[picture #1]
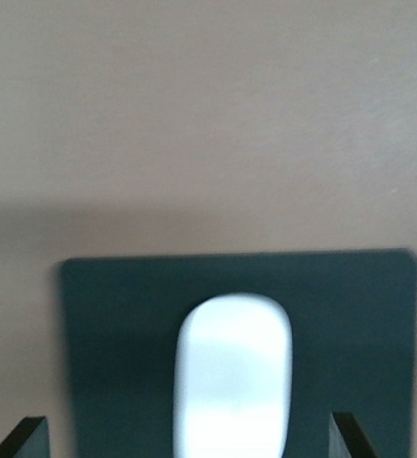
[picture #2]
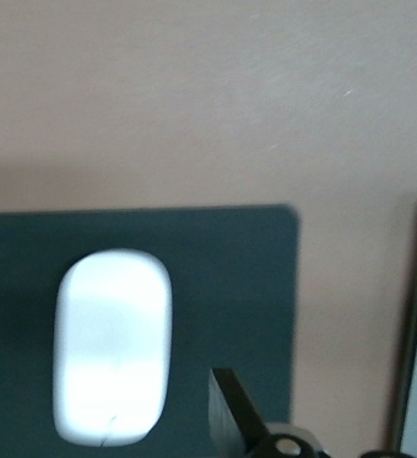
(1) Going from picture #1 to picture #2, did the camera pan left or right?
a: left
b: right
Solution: b
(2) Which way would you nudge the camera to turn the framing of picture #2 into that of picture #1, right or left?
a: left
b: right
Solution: a
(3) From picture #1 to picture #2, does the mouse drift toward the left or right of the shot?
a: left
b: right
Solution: a
